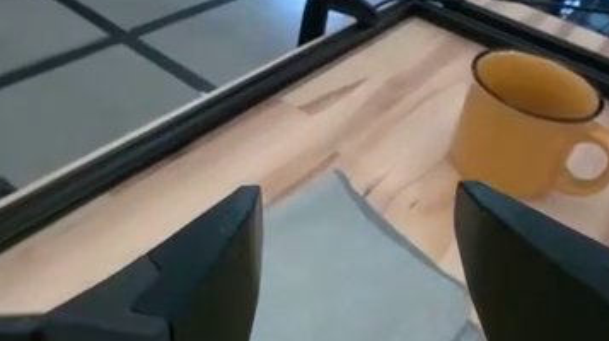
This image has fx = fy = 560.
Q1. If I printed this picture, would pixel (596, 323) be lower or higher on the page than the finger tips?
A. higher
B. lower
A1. B

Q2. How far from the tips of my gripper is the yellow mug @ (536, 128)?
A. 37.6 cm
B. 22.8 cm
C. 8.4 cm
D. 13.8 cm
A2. A

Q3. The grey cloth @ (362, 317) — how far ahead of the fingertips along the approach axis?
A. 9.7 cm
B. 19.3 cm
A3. B

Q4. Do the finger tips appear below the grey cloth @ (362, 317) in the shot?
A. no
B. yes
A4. A

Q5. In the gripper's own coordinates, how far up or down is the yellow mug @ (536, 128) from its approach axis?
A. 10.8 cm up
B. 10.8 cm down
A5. B

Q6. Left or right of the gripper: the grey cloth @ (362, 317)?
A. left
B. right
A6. B

